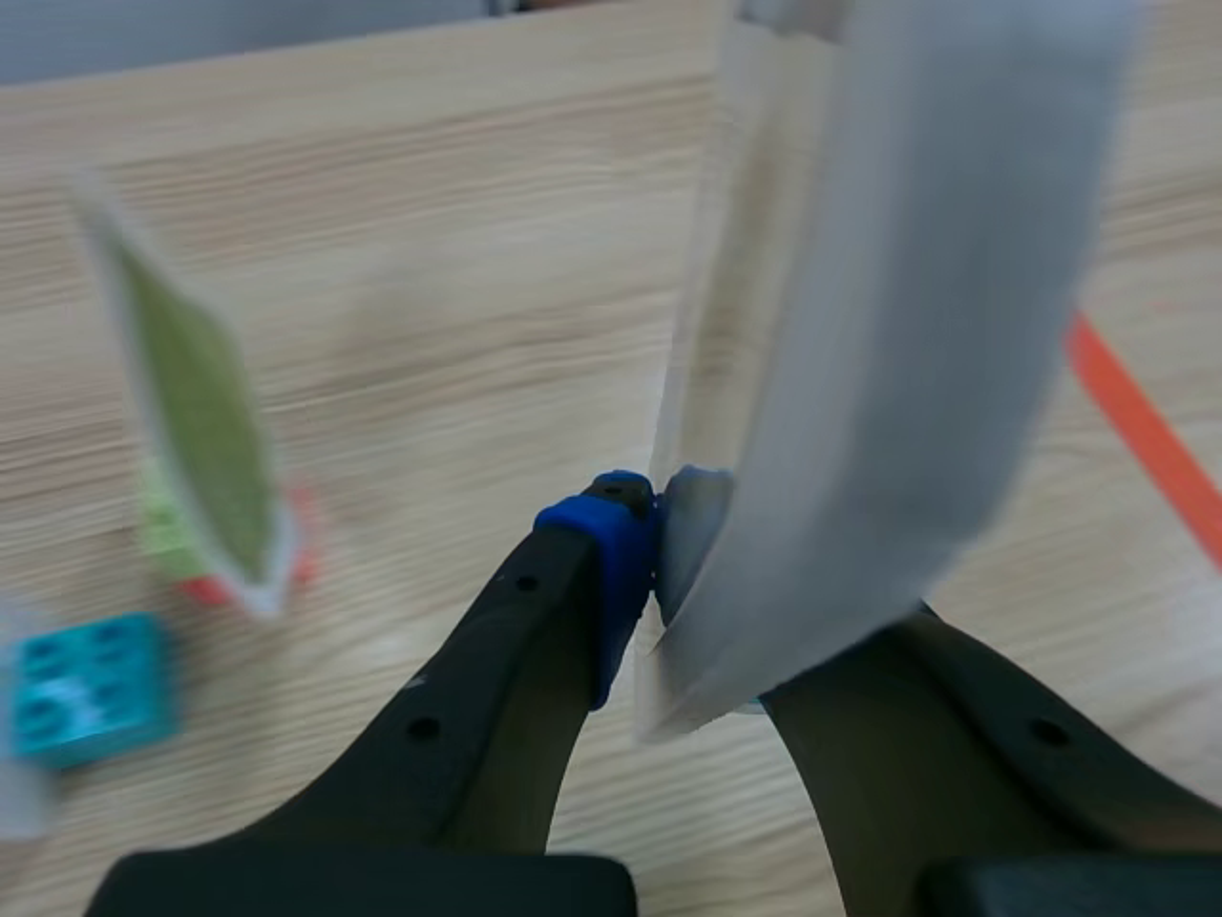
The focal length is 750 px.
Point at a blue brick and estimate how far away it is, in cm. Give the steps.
Pixel: (90, 698)
Opposite edges: (74, 629), (104, 755)
Apparent span = √((104 - 74)² + (755 - 629)²) = 130 px
True span ≈ 3.5 cm
Depth = focal length · true span / apparent span = 750 · 3.5 / 130 = 20.2 cm
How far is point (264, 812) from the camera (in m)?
0.202
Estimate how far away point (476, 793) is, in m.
0.079
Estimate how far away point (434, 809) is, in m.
0.073
